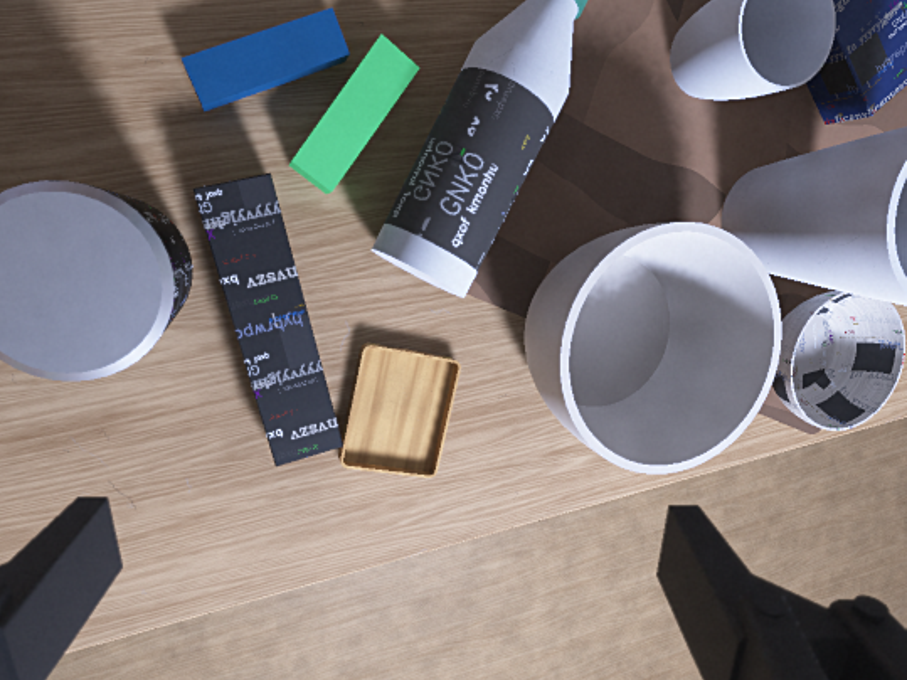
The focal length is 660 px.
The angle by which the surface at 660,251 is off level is 75°.
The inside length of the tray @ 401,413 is 0.072 meters.
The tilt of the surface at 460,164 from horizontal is 27°.
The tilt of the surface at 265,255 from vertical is 90°.
